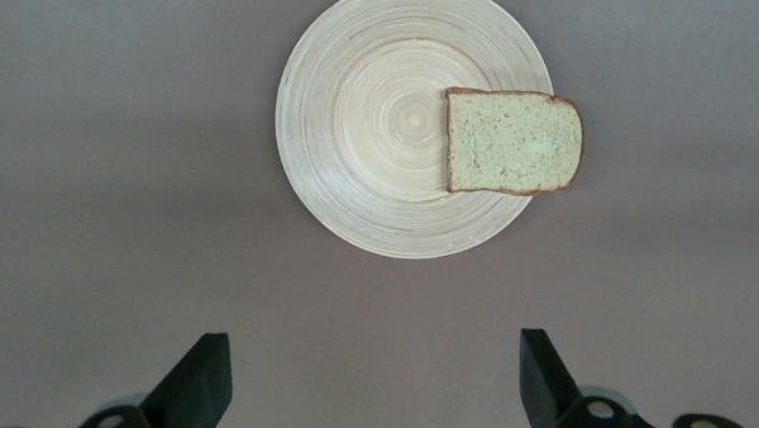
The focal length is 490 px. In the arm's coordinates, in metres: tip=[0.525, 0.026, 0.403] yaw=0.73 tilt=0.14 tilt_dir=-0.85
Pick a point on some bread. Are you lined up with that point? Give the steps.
Bread: pixel (512, 139)
Spot straight below the gripper: (399, 128)
Offset right in the picture ≈ 0.120 m
Offset up in the picture ≈ -0.008 m
Picture right, in the arm's axes = (cos(yaw), sin(yaw)) = (cos(0.73), sin(0.73)) = (0.745, 0.667)
Picture up, in the arm's axes = (-sin(yaw), cos(yaw)) = (-0.667, 0.745)
Move = offset right · picture right + offset up · picture up = 0.120 · (0.745, 0.667) + (-0.008) · (-0.667, 0.745) = (0.095, 0.074) m
New position = tip + move = (0.525, 0.026) + (0.095, 0.074) = (0.620, 0.100) m
Distance to move = √(0.095² + 0.074²) = 0.120 m
Lined up (within 0.02 m)? 0.120 ≥ 0.02, so no
